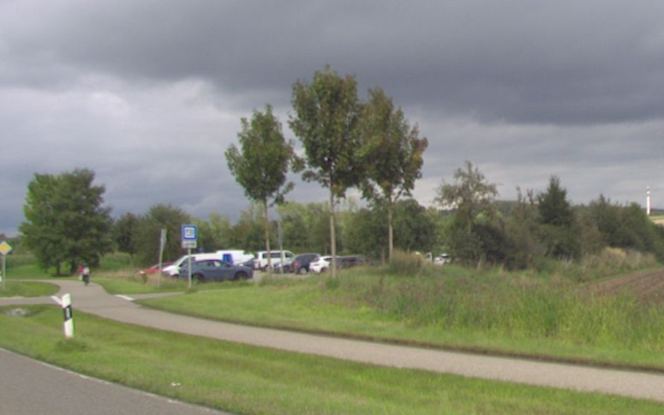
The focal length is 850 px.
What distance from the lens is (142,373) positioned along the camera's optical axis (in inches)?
502

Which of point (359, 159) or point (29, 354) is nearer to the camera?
point (29, 354)

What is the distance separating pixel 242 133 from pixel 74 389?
79.2 ft

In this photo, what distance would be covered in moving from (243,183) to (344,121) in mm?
8129

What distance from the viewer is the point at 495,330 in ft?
55.7

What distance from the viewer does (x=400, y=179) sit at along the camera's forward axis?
34934 mm

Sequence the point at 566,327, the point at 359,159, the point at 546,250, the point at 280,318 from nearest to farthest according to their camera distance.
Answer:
1. the point at 566,327
2. the point at 280,318
3. the point at 359,159
4. the point at 546,250

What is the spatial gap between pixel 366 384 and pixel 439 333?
6764 mm

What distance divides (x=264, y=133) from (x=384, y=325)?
52.2 feet

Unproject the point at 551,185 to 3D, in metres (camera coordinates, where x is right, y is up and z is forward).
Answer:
(15.13, 1.55, 57.80)

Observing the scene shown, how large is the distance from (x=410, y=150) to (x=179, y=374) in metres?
23.8

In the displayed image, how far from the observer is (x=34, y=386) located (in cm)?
1200

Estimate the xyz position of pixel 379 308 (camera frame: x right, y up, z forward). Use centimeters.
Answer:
(139, -281, 2473)

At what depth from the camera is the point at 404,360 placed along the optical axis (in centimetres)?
1450

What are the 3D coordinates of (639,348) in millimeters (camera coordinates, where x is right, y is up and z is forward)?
(5263, -2341, 13994)

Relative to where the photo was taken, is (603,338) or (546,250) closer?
(603,338)

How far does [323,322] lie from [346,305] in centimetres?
307

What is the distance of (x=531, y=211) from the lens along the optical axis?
167ft

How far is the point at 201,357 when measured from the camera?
15661mm

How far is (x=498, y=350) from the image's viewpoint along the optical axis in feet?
49.1

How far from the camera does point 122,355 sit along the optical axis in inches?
626

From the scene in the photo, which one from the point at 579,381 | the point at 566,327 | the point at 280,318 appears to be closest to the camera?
the point at 579,381

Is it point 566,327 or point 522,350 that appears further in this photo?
point 566,327
